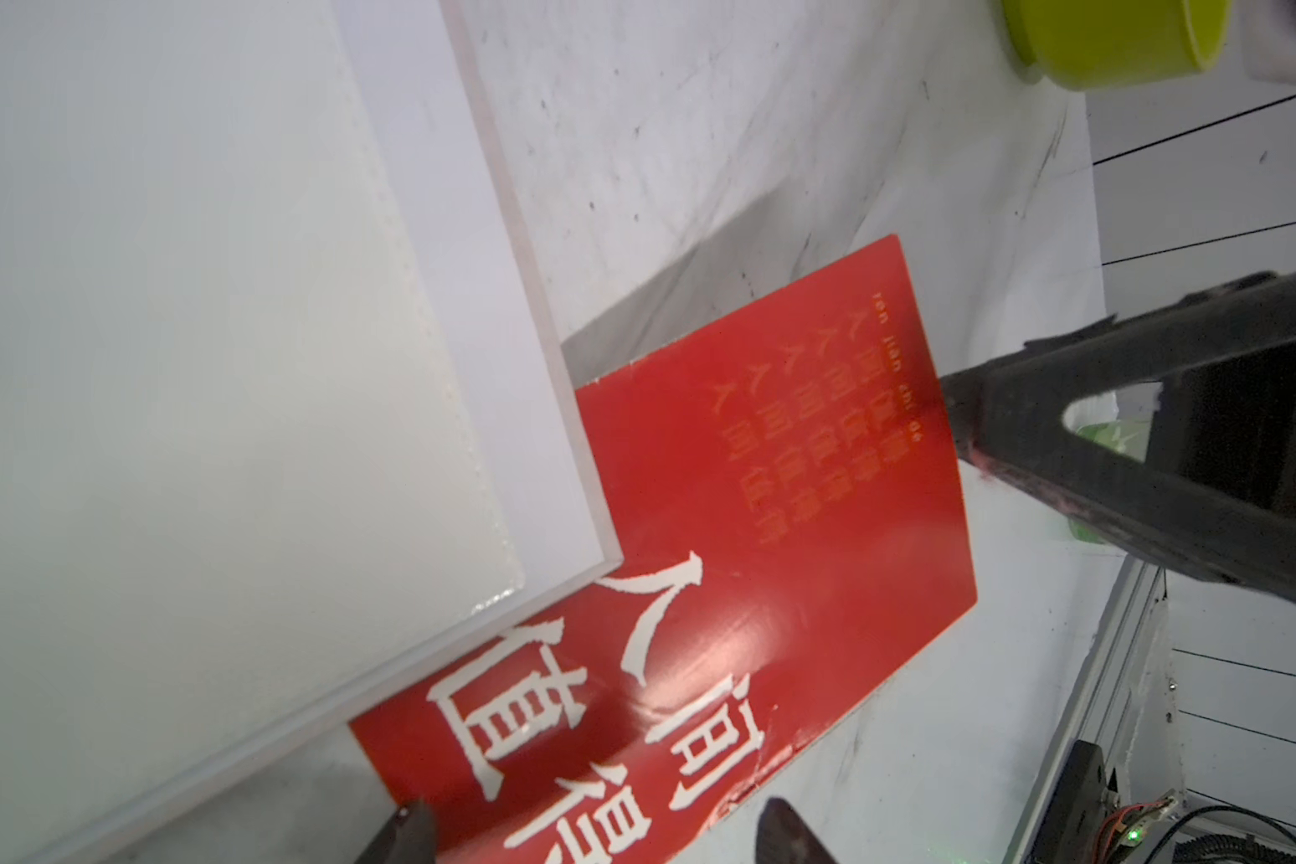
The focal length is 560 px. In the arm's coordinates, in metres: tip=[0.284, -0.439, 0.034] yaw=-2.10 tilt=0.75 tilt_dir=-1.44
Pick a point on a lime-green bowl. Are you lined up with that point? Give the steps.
Lime-green bowl: at (1098, 43)
Going straight down, the gripper lands at: (549, 803)
Gap right in the picture ≈ 0.220 m
Gap up in the picture ≈ 0.200 m
Picture right, in the arm's axes = (cos(yaw), sin(yaw)) = (cos(-2.10), sin(-2.10)) = (-0.505, -0.863)
Picture up, in the arm's axes = (-sin(yaw), cos(yaw)) = (0.863, -0.505)
Move = gap right · picture right + gap up · picture up = 0.220 · (-0.505, -0.863) + 0.200 · (0.863, -0.505) = (0.061, -0.291) m
Goal = tip + move = (0.284, -0.439) + (0.061, -0.291) = (0.345, -0.730) m
Distance to move = √(0.061² + (-0.291)²) = 0.297 m
Lined up (within 0.02 m)? 0.297 ≥ 0.02, so no
